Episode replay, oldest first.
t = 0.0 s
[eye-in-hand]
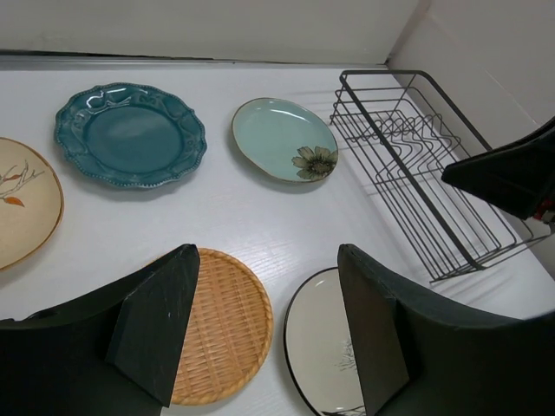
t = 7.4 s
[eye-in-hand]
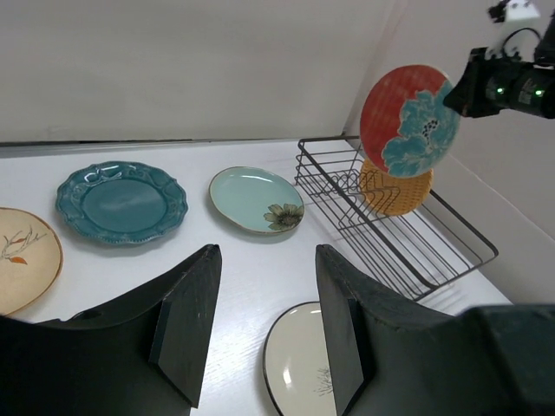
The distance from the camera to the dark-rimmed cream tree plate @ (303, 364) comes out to 19 inches.
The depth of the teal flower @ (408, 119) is 26 inches.
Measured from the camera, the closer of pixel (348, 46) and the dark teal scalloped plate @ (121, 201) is the dark teal scalloped plate @ (121, 201).
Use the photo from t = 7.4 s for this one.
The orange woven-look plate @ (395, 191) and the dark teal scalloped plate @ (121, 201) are 22 inches apart.
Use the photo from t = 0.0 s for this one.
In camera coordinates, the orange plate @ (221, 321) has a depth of 16 inches.
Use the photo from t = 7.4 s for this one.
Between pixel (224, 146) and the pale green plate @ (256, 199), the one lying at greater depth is pixel (224, 146).
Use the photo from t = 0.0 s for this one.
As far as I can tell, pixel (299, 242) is 20 inches from the camera.
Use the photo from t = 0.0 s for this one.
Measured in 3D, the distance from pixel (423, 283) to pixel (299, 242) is 9 inches.
